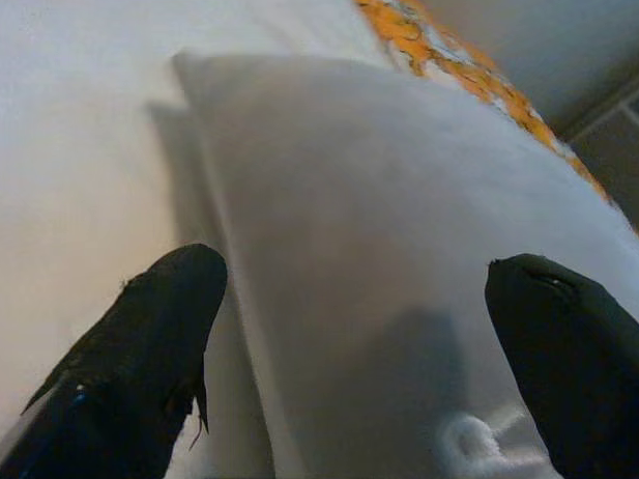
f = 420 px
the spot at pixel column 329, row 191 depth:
0.16m.
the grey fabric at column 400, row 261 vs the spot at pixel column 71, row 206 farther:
The spot at pixel column 71, row 206.
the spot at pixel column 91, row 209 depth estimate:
0.21m.
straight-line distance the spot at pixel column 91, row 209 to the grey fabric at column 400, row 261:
0.16m.
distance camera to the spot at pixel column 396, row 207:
0.15m.
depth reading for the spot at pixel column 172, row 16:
0.37m.
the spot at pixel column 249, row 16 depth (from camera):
0.47m.
